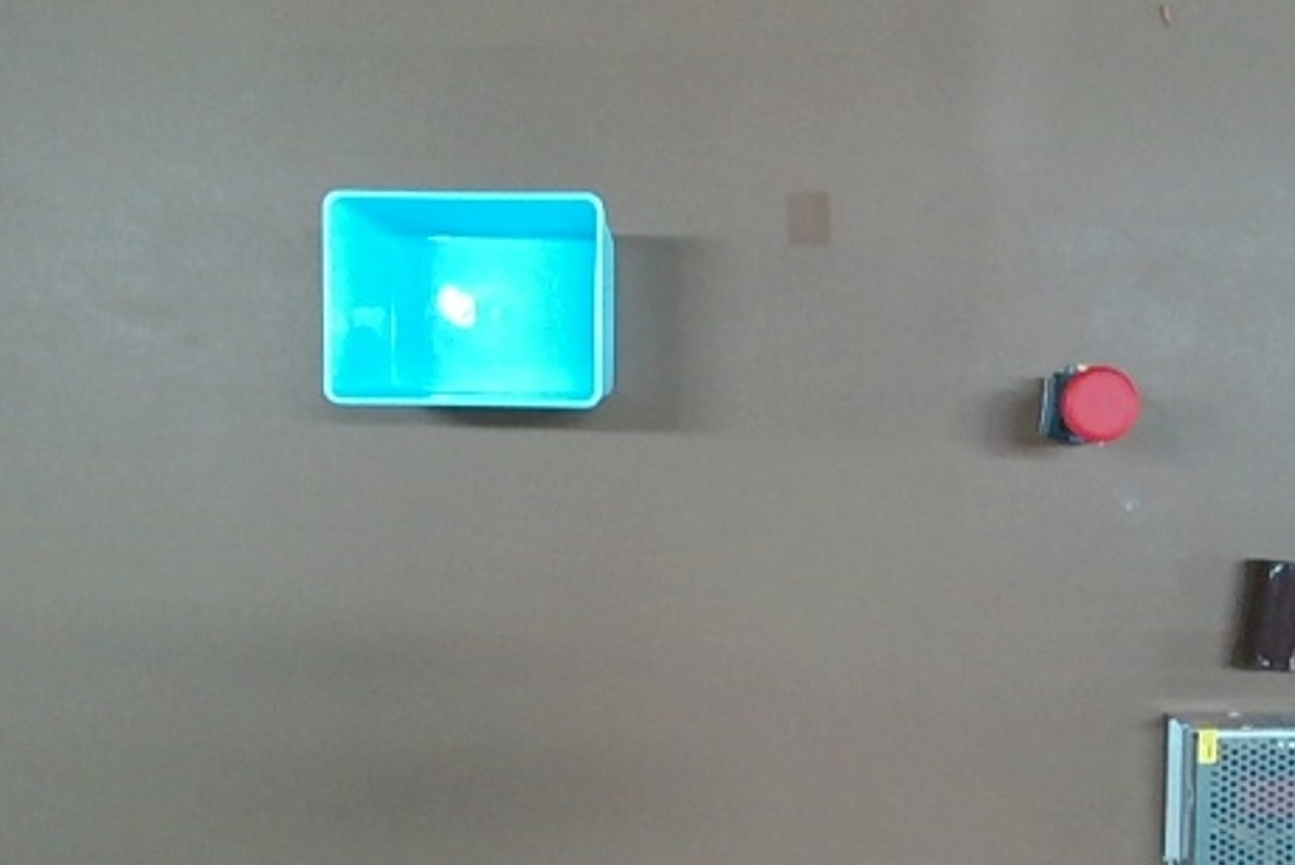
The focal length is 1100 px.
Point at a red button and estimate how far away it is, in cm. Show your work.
Pixel: (1099, 404)
Edges: (1059, 405), (1138, 405)
Apparent size = 1138 - 1059 = 79 px
Actual size ≈ 3.9 cm
Depth = focal length × actual size / apparent size = 1100 × 3.9 / 79 = 54.3 cm
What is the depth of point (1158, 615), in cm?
63.0
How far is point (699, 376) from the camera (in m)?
0.62
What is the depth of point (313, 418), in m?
0.63
